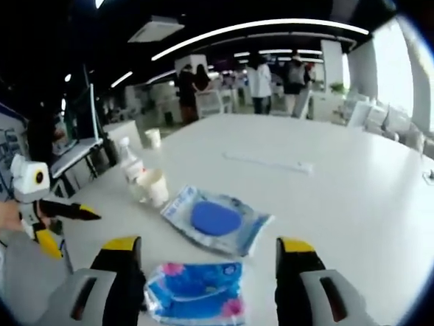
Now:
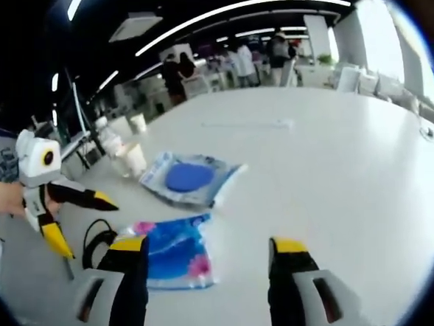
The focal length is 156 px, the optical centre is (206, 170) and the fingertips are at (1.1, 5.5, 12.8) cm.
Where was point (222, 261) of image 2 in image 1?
[251, 304]
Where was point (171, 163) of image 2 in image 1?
[195, 199]
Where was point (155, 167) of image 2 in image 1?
[178, 200]
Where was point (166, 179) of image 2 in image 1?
[192, 217]
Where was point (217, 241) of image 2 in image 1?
[247, 287]
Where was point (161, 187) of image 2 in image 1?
[186, 226]
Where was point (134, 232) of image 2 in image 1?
[162, 273]
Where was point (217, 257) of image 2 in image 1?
[248, 301]
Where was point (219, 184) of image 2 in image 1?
[250, 235]
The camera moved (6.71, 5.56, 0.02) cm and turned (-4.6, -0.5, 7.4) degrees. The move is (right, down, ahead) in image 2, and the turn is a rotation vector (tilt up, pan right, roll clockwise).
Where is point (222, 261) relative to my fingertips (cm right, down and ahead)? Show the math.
Same point in image 1: (251, 304)
Lens distortion: too large to triangulate
Depth by eye ≈ 16.4 cm
Right of the camera ≈ 1.9 cm
Down from the camera ≈ 10.9 cm
Offset = (right, down, depth) − fingertips = (1.9, 10.9, 16.4) − (1.1, 5.5, 12.8) = (0.8, 5.4, 3.6) cm
Between the fingers? no
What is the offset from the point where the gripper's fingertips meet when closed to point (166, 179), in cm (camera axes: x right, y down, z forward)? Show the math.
Same point in image 1: (192, 217)
Lens distortion: small
Without the rotation = (192, 217) rotated by (4.6, 0.5, -7.4) degrees = (199, 205)
Disparity in x = 199 − 166 = 33 px
Pixels from centre = 199 − 206 = -7 px
Depth = (focal length × move right − pixels from centre × move ahead) / disparity = (156 × 6.71 − (-7) × 0.02) / 33 = (1046.76 − (-0.14)) / 33 = 1046.9 / 33 = 31.7 cm
Right of the camera = (x − centre x) × depth / focal length = (166 − 206) × 31.7 / 156 = -8.1 cm
Down from the camera = (y − centre y) × depth / focal length = (179 − 170) × 31.7 / 156 = 1.8 cm
Offset = (right, down, depth) − fingertips = (-8.1, 1.8, 31.7) − (1.1, 5.5, 12.8) = (-9.2, -3.7, 18.9) cm
Between the fingers? no
